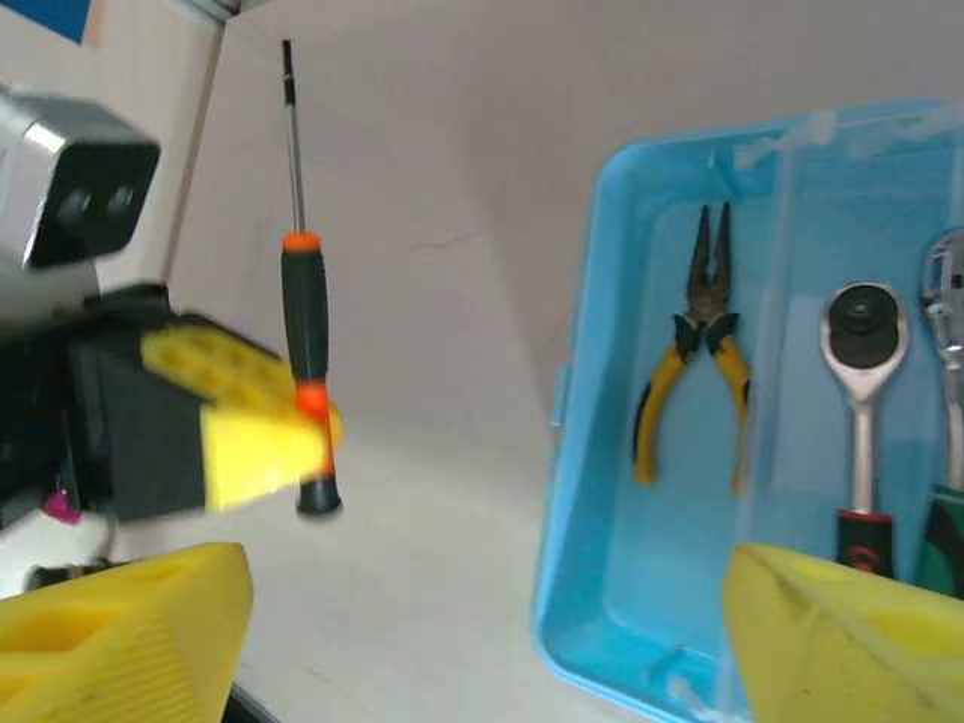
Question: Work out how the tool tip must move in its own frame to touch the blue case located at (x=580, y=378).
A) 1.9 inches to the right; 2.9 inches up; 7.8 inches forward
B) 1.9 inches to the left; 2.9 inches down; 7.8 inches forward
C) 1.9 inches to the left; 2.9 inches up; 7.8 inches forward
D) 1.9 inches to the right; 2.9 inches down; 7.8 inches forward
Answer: D

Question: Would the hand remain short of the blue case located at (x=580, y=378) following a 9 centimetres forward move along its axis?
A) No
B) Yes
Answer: B

